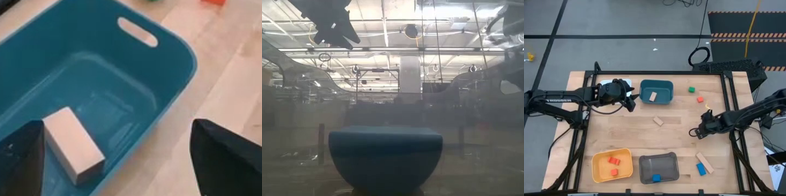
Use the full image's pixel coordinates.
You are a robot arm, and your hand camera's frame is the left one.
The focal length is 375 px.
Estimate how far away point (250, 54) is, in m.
0.440
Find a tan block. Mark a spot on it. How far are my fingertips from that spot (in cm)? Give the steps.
Where the fingertips would meet: pixel (115, 142), depth ≈ 11.0 cm
Tan block: pixel (72, 145), depth ≈ 32.5 cm
Ahead = object depth − fingertip depth = 32.5 − 11.0 = 21.5 cm
Right of the fingertips ≈ -1.7 cm
Down from the fingertips ≈ 4.1 cm
Total distance = √(ahead² + right² + down²) = √(21.5² + (-1.7)² + 4.1²) = 22.0 cm
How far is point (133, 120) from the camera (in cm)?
37.6
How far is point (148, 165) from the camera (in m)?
0.348
